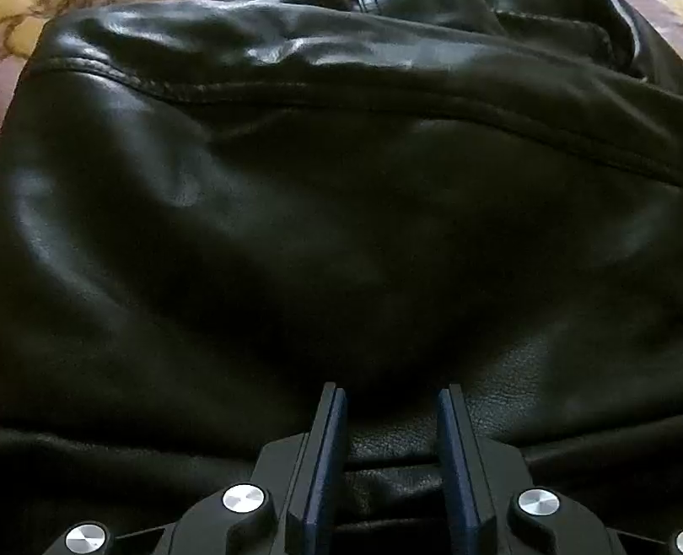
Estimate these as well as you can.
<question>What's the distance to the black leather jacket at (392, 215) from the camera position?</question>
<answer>13.8 centimeters.</answer>
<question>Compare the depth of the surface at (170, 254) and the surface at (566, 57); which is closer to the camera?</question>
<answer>The surface at (170, 254).</answer>
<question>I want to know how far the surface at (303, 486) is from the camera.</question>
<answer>8.3 centimeters.</answer>
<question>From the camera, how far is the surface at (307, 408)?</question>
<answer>12.0 centimeters.</answer>
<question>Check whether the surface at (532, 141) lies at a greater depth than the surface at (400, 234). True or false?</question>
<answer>True.</answer>
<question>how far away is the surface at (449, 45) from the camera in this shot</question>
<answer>16.5 centimeters.</answer>
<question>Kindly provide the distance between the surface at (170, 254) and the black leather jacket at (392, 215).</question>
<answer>5.9 centimeters.</answer>
